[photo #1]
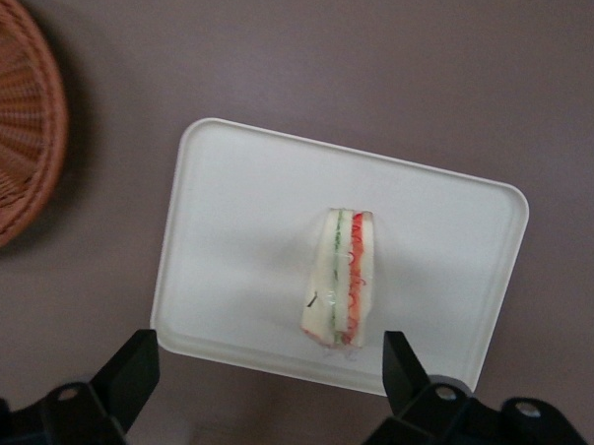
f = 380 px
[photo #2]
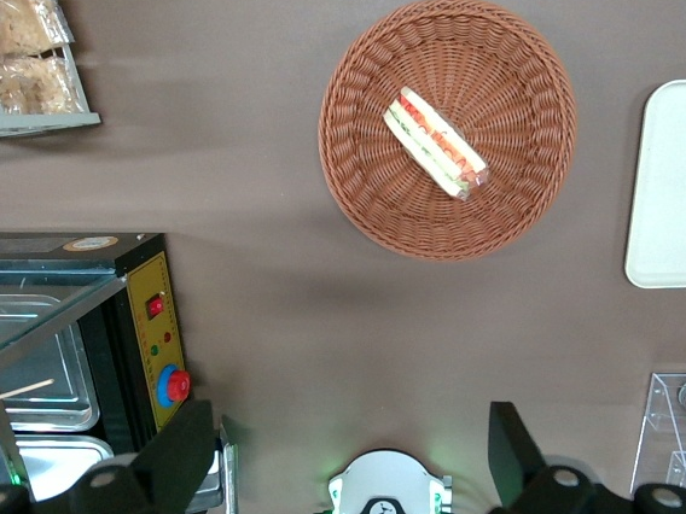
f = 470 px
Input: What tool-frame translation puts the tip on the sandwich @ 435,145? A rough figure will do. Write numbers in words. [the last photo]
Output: Sixty-three millimetres right / one hundred fifteen millimetres up / three hundred fifty-nine millimetres forward
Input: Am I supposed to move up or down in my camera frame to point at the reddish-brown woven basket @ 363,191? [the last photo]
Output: Up
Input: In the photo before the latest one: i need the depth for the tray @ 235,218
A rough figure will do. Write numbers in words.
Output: Four hundred seventeen millimetres
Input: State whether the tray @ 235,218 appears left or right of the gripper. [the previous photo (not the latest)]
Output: Left
